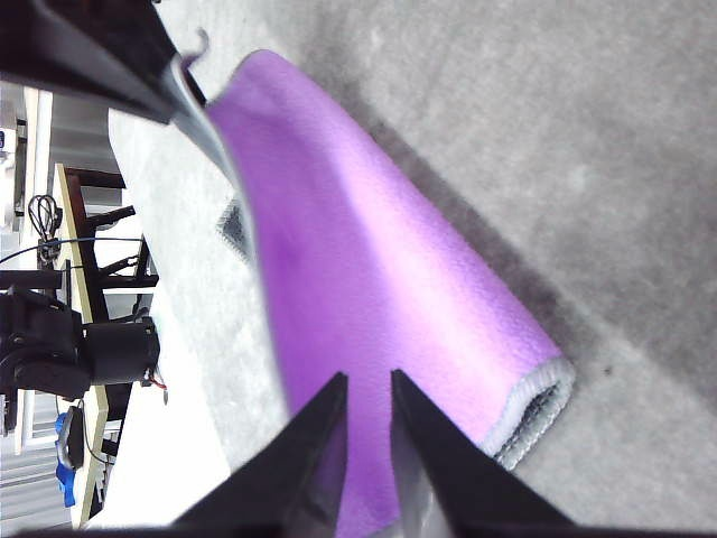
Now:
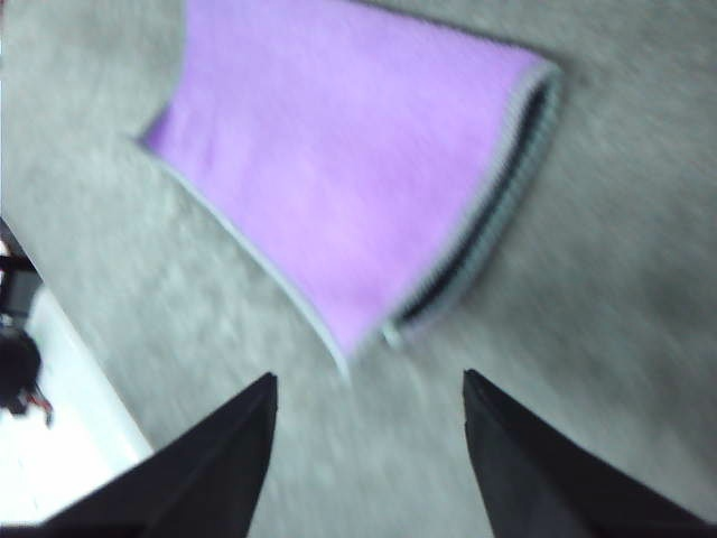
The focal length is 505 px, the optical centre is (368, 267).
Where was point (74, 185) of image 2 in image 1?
[178, 200]
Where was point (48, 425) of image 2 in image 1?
[165, 402]
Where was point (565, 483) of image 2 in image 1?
on the gripper
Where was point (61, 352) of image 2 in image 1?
[172, 348]
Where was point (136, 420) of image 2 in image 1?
[220, 443]
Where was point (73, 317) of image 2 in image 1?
[179, 324]
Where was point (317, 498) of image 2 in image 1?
out of view
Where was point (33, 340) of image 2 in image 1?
[154, 325]
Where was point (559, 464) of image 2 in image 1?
on the gripper
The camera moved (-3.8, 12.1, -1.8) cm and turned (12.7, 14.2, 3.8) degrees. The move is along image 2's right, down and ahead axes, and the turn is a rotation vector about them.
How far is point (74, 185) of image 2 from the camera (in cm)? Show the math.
In image 1: (178, 200)
Lens distortion: small
With the camera's turn undone = (178, 200) rotated by (-12.7, -14.2, -3.8) degrees = (16, 331)
Shift in y = 331 - 185 = 146 px
Pixels from centre = 331 - 267 = 64 px
Depth = (focal length × move down - pixels from centre × move ahead) / shift = (505 × 12.1 - 64 × (-1.8)) / 146 = (6110.5 - (-115.2)) / 146 = 6225.7 / 146 = 42.6 cm
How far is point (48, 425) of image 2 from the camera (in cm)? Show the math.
In image 1: (165, 402)
Lens distortion: small
With the camera's turn undone = (165, 402) rotated by (-12.7, -14.2, -3.8) degrees = (-16, 588)
Shift in y = 588 - 425 = 163 px
Pixels from centre = 588 - 267 = 321 px
Depth = (focal length × move down - pixels from centre × move ahead) / shift = (505 × 12.1 - 321 × (-1.8)) / 163 = (6110.5 - (-577.8)) / 163 = 6688.3 / 163 = 41.0 cm
